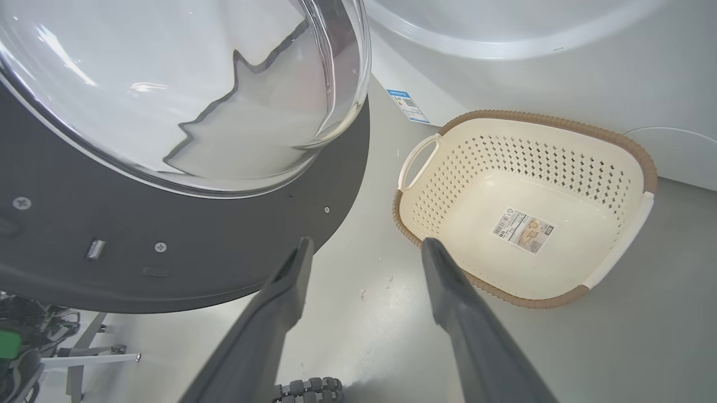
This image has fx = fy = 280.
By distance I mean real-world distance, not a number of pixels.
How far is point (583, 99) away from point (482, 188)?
24.0cm.
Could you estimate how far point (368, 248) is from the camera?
67.9cm.
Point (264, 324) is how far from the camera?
7.0cm.
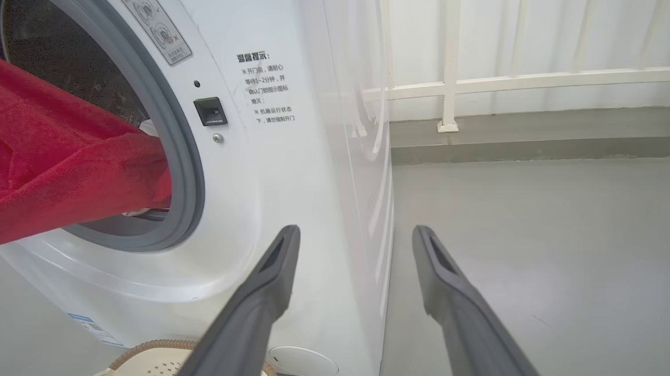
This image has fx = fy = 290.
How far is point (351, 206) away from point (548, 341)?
48.4cm.
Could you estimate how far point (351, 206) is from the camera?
28.1cm.
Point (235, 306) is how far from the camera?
7.2cm.
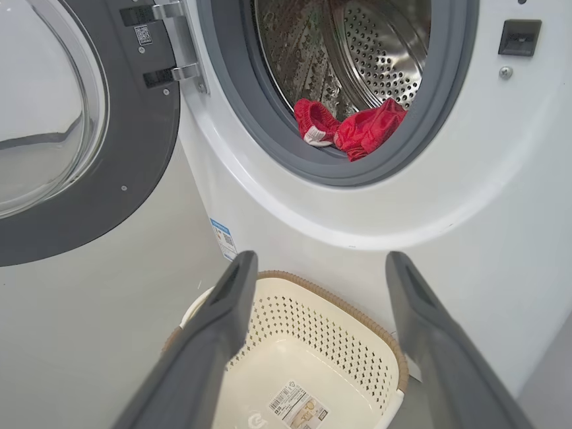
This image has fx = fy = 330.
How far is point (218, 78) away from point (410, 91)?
39.5cm.
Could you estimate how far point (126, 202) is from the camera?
51.9cm.
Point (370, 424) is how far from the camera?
43.9cm.
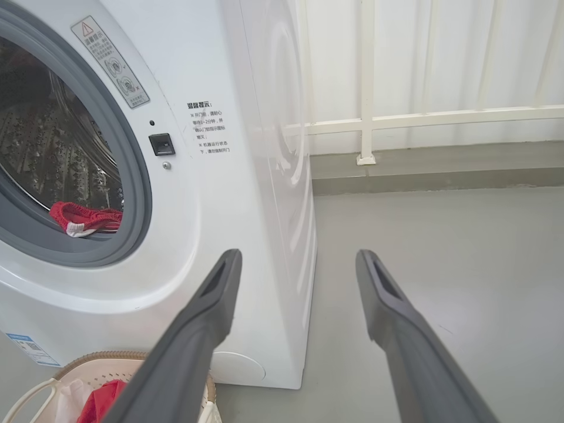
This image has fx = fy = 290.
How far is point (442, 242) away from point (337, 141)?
67.7cm.
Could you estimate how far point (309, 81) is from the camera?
115.7cm.
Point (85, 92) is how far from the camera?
29.3cm.
